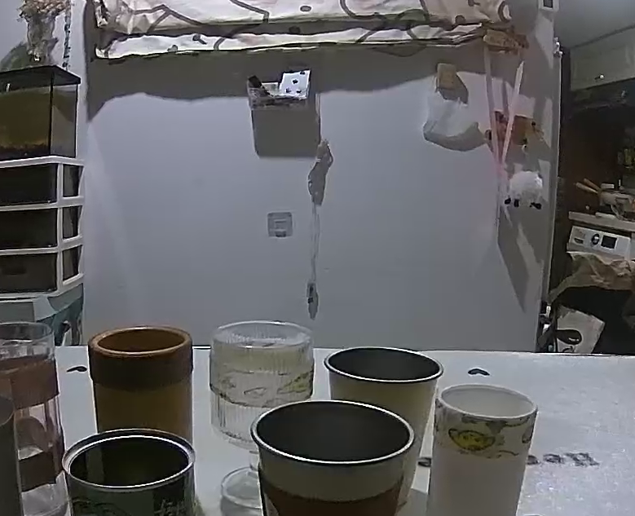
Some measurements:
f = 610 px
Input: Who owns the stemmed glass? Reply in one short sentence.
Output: The photo doesn't show who owns the glass, so I can't tell.
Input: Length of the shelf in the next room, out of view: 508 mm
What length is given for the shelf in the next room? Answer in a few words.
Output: 508 mm
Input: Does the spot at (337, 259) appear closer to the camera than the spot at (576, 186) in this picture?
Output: yes
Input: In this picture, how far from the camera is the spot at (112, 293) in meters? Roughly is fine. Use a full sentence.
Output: The spot at (112, 293) is at a depth of 1.4 m.
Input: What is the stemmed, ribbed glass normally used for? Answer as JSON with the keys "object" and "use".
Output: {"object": "stemmed ribbed glass", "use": "holding drinks"}
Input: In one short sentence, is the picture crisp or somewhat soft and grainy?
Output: The picture is somewhat soft and grainy.
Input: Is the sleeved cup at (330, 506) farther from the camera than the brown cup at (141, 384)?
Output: no
